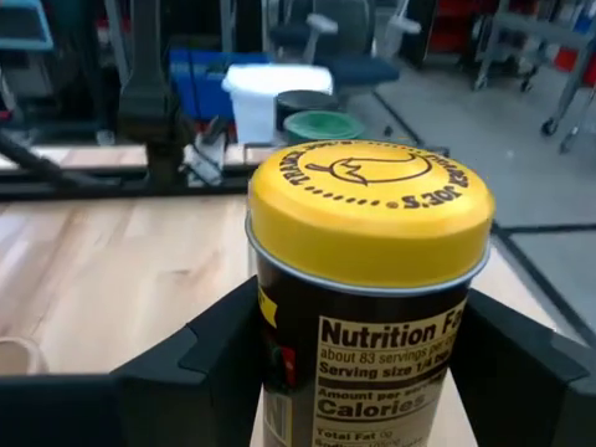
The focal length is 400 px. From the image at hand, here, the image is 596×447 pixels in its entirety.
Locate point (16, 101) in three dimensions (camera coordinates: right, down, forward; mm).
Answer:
(-1601, -698, 2378)

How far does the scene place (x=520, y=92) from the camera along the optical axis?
3.89 m

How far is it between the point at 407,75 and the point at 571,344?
4.53 metres

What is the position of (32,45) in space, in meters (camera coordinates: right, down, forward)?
(-1.338, -0.902, 2.106)

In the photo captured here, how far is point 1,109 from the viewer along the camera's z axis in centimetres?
233.2

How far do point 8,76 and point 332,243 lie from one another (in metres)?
2.83

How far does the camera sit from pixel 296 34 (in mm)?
2920

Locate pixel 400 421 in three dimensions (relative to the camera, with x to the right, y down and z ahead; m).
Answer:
(0.021, 0.041, 0.082)

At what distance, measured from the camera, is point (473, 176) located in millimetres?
79

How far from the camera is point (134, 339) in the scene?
16.34 inches

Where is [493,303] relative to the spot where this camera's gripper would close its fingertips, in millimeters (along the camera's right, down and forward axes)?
(27, -2, -22)

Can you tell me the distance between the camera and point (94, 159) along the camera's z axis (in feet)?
2.40

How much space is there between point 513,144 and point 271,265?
3.22 m

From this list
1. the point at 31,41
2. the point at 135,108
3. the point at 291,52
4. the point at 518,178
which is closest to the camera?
the point at 135,108

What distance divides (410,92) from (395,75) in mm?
1224

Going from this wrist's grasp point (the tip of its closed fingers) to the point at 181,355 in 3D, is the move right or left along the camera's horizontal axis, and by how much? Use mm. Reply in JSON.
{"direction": "left", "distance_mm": 35}

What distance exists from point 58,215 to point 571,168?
2946 millimetres

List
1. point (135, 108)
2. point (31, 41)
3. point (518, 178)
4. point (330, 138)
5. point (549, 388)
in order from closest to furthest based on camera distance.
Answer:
point (549, 388), point (330, 138), point (135, 108), point (31, 41), point (518, 178)

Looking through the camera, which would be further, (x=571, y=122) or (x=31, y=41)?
(x=571, y=122)

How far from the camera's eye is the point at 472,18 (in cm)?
399.7

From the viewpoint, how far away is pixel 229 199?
0.64 meters

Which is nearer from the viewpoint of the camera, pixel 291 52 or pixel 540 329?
pixel 540 329

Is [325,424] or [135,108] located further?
[135,108]

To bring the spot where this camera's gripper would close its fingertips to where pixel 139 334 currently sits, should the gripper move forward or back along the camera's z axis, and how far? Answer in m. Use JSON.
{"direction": "forward", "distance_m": 0.313}

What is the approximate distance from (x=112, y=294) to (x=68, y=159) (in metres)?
0.38

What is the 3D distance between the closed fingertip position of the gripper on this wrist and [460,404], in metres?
0.33

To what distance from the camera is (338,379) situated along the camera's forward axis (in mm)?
77
